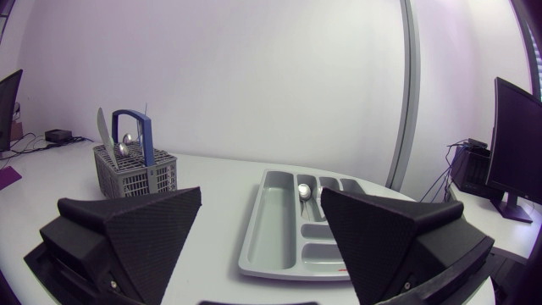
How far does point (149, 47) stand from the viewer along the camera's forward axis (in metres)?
0.70

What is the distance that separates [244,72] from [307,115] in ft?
1.04

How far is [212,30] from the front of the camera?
702 millimetres

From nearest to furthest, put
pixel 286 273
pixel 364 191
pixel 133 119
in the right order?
pixel 286 273 → pixel 364 191 → pixel 133 119

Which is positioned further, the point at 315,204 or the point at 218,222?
the point at 315,204

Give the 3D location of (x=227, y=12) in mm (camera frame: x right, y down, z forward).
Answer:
(-155, -565, 685)

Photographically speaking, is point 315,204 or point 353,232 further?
point 315,204

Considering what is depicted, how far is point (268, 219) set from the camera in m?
0.40

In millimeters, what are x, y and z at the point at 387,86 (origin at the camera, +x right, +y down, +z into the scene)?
(603, -272, 768)

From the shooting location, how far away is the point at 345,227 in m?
0.07

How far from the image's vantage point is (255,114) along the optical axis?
0.78 m

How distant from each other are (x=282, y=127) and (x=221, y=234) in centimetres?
54.4

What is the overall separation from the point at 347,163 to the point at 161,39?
1035 millimetres

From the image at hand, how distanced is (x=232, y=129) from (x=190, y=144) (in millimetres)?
201

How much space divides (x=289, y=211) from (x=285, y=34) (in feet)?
2.23

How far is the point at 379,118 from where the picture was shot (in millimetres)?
798

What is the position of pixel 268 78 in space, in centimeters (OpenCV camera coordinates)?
(2.3, -26.3, 75.4)

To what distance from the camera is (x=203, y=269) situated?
9.43 inches

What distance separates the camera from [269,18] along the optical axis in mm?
697

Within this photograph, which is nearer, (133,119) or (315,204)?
(315,204)

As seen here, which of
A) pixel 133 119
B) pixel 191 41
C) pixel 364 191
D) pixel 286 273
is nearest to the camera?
pixel 286 273

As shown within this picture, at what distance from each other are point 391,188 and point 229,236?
639 mm

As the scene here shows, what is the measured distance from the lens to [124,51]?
68.9 centimetres
